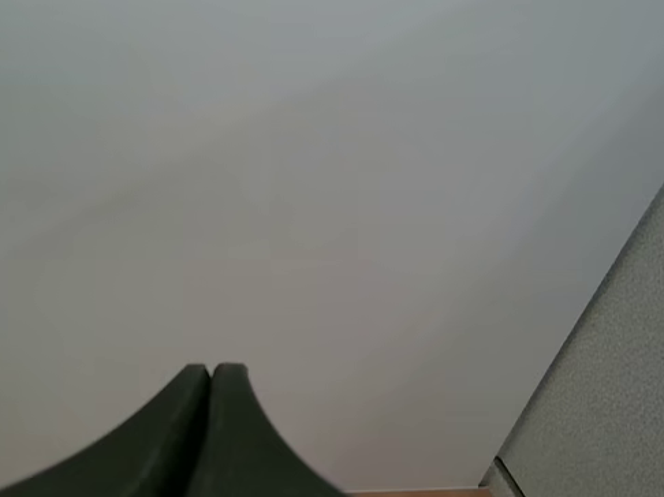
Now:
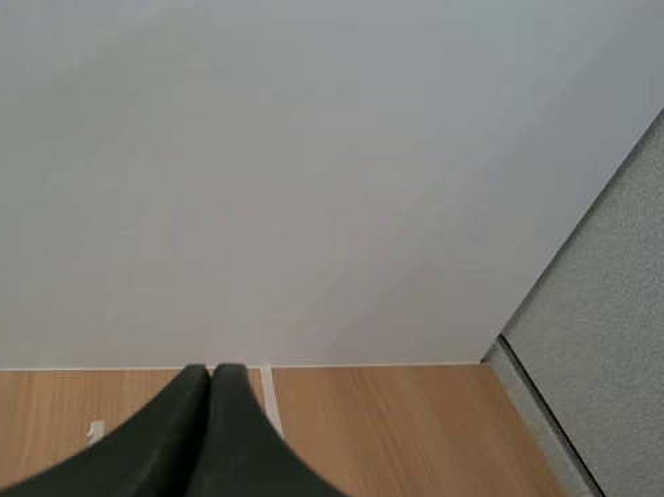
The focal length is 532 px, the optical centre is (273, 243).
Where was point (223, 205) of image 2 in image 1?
[218, 331]
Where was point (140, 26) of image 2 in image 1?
[147, 174]
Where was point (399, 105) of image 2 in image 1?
[384, 240]
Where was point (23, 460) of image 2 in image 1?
out of view
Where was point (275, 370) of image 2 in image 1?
out of view
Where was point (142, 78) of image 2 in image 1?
[147, 218]
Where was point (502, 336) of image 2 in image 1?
[498, 459]
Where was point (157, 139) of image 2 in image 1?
[158, 272]
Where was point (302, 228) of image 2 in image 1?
[294, 353]
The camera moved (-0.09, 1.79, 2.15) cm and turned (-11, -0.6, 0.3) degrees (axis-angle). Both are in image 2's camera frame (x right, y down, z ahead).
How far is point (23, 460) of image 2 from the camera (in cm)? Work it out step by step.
Same point in image 1: out of view, so can't triangulate
Estimated depth ≈ 43.9 cm
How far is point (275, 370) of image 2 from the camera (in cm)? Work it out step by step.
Same point in image 1: out of view, so can't triangulate
Estimated depth ≈ 55.8 cm
